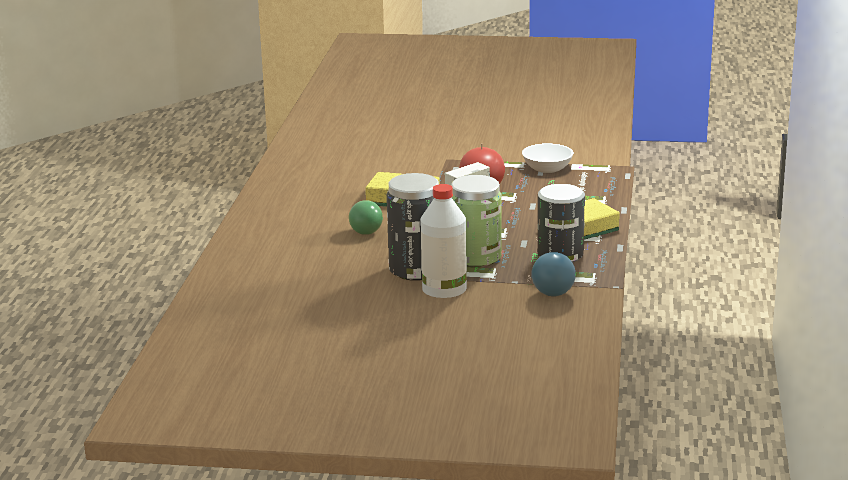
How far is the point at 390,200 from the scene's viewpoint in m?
2.451

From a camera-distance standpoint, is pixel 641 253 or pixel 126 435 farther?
pixel 641 253

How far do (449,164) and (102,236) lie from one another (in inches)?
73.66

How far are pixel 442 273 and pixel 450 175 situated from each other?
272mm

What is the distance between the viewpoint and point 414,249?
2463 mm

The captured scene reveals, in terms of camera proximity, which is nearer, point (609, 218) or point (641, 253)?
point (609, 218)

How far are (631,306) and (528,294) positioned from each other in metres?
1.671

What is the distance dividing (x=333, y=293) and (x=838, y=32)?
1.022m

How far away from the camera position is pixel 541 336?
2.314m

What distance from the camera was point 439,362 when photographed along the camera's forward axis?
224.9 cm

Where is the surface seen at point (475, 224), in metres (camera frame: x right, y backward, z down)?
(0.080, -2.493, -0.024)

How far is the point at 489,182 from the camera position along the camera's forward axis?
2.511 meters

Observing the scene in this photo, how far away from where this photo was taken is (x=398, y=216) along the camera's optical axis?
8.033 ft

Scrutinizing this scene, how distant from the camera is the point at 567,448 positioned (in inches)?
80.11

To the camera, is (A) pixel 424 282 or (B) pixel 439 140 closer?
(A) pixel 424 282

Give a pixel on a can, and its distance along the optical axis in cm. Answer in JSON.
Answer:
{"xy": [561, 221], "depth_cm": 250.1}

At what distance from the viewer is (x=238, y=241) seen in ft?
8.670

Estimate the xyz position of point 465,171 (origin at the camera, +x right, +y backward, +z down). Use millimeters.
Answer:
(69, -2652, -113)
